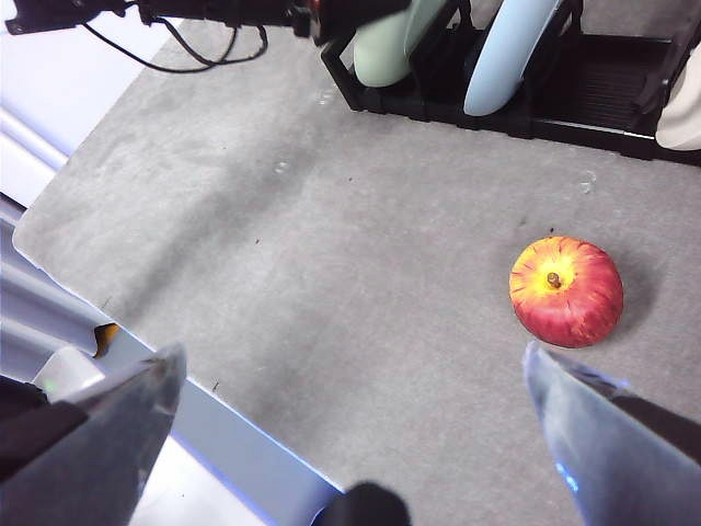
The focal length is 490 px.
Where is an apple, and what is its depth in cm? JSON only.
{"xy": [565, 287], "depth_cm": 31.5}
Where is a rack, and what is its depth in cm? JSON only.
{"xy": [595, 90], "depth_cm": 44.4}
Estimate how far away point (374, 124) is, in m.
0.554
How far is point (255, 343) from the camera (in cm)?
47.3
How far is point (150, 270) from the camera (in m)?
0.596
